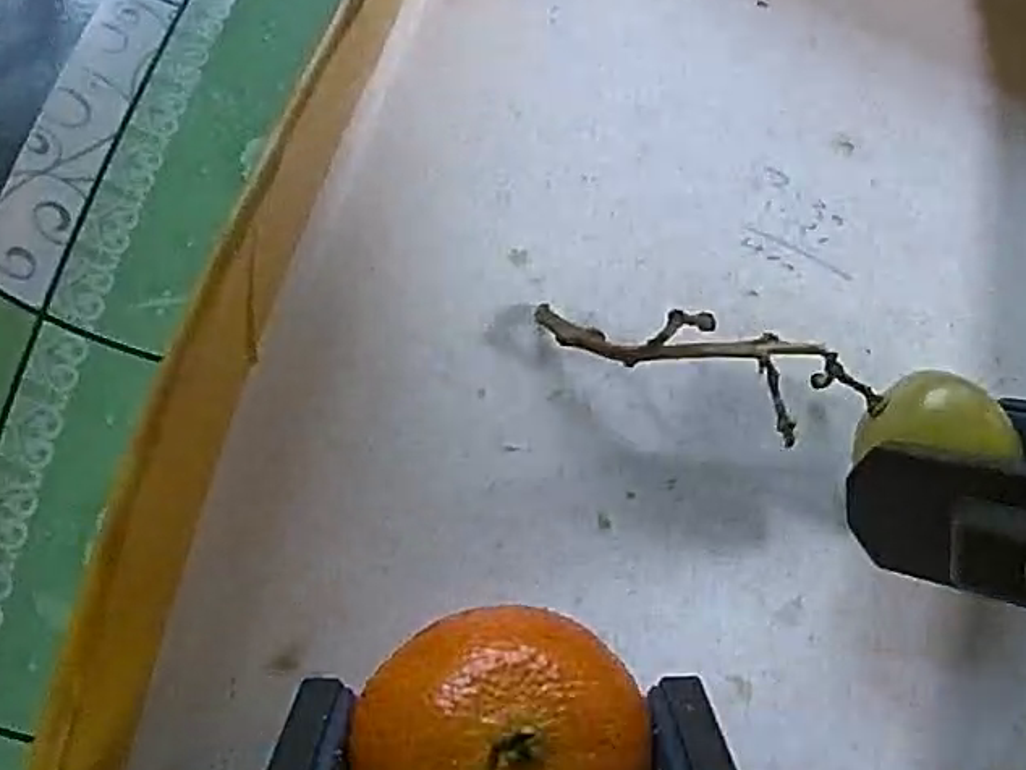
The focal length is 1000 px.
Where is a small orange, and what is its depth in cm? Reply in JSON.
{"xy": [497, 736], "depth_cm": 10.3}
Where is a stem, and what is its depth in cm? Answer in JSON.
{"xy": [669, 343], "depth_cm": 15.8}
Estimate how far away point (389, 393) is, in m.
0.146
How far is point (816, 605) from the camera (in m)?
0.148
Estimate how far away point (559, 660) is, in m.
0.111
